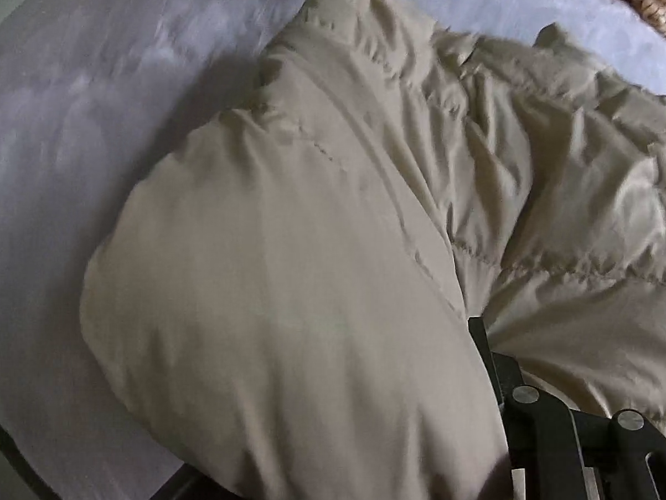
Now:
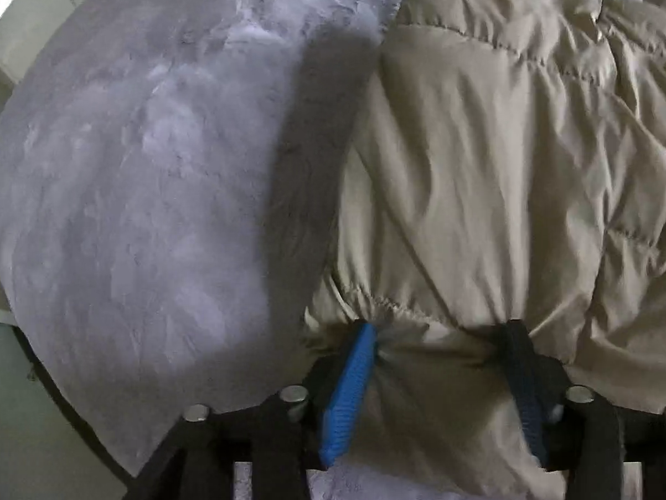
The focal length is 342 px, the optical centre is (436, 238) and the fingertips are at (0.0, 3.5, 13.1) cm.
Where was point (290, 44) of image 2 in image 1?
[193, 73]
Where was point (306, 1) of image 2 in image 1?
[216, 29]
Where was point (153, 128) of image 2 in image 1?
[66, 148]
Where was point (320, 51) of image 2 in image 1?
[217, 82]
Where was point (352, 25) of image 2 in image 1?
[250, 57]
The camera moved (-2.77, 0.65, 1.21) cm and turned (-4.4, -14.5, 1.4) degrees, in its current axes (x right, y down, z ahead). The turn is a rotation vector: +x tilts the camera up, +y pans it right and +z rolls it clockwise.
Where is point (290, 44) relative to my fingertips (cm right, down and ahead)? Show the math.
In image 1: (193, 73)
Lens distortion: too large to triangulate
Depth: about 19.8 cm
Right of the camera: about -10.3 cm
Down from the camera: about -13.8 cm
From the fingertips = (right, down, depth) - fingertips = (-10.3, -13.8, 19.8) - (0.0, 3.5, 13.1) = (-10.3, -17.3, 6.7) cm
Is that point where the fingertips would close? no
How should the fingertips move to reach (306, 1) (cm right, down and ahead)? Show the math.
In image 1: (216, 29)
Lens distortion: significant, but it mostly cancels in the depth
Without the rotation = (216, 29) rotated by (4.4, 14.5, -1.4) degrees = (311, 23)
Parallax in y = 23 - 1 = 22 px
Pixels from centre = 23 - 238 = -215 px
Depth = (focal length * move down - pixels from centre * move ahead) / parallax = (342 * 0.65 - (-215) * 1.21) / 22 = (222.3 - (-260.15)) / 22 = 482.45 / 22 = 21.9 cm
Right of the camera: about -10.8 cm
Down from the camera: about -19.8 cm
From the fingertips = (right, down, depth) - fingertips = (-10.8, -19.8, 21.9) - (0.0, 3.5, 13.1) = (-10.8, -23.3, 8.8) cm
Is that point where the fingertips would close? no
